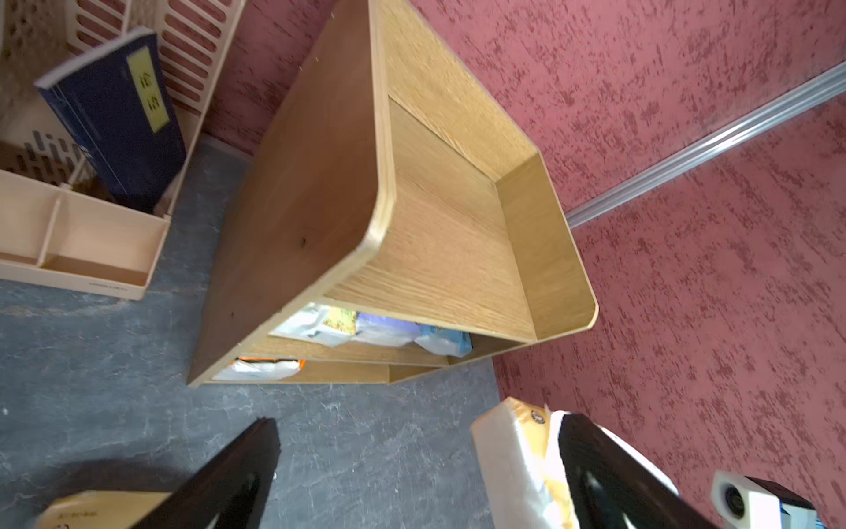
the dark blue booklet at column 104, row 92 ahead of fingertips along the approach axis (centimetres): 27.8
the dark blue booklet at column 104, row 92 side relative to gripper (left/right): left
